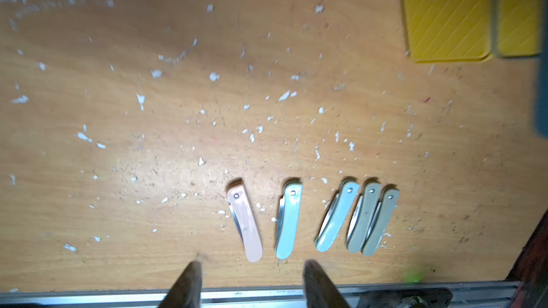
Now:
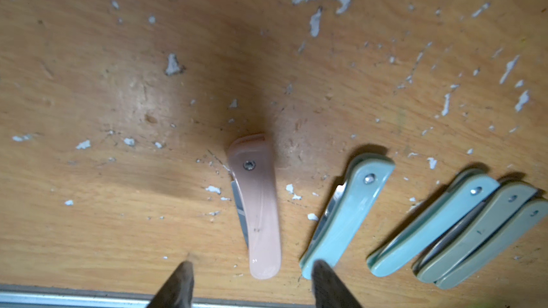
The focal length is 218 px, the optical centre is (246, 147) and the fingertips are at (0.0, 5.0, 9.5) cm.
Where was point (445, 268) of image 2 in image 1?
[360, 240]
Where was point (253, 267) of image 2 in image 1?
[249, 257]
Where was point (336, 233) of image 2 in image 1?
[287, 227]
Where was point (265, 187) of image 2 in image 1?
[246, 206]
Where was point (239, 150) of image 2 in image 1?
[231, 190]
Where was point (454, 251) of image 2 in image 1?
[359, 227]
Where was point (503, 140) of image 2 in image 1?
[353, 163]
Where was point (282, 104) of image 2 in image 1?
[246, 167]
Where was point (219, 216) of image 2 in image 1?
[226, 227]
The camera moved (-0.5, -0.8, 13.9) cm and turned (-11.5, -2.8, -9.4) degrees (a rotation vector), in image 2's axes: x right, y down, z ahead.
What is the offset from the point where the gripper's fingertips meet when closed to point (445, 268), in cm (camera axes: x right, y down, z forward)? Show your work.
Match in image 1: (360, 240)
Lens distortion: small
With the camera's turn undone = (360, 240) rotated by (11.5, 2.8, 9.4) degrees = (353, 210)
Parallax in x = 353 − 445 = -92 px
Pixels from centre = 353 − 246 = 107 px
Depth = (focal length × move right − pixels from centre × move ahead) / parallax = (218 × (-0.5) − 107 × 13.9) / (-92) = (-109 − 1487.3) / (-92) = -1596.3 / (-92) = 17.4 cm
Right of the camera ≈ 15.9 cm
Down from the camera ≈ 9.1 cm
From the fingertips = (right, down, depth) − fingertips = (15.9, 9.1, 17.4) − (0.0, 5.0, 9.5) = (15.9, 4.1, 7.9) cm
Between the fingers? no
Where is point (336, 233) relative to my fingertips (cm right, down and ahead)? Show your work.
Match in image 1: (287, 227)
Lens distortion: small
With the camera's turn undone = (287, 227) rotated by (11.5, 2.8, 9.4) degrees = (286, 187)
Parallax in x = 286 − 336 = -50 px
Pixels from centre = 286 − 246 = 40 px
Depth = (focal length × move right − pixels from centre × move ahead) / parallax = (218 × (-0.5) − 40 × 13.9) / (-50) = (-109 − 556) / (-50) = -665 / (-50) = 13.3 cm
Right of the camera ≈ 5.5 cm
Down from the camera ≈ 4.9 cm
From the fingertips = (right, down, depth) − fingertips = (5.5, 4.9, 13.3) − (0.0, 5.0, 9.5) = (5.5, -0.1, 3.8) cm
Between the fingers? no
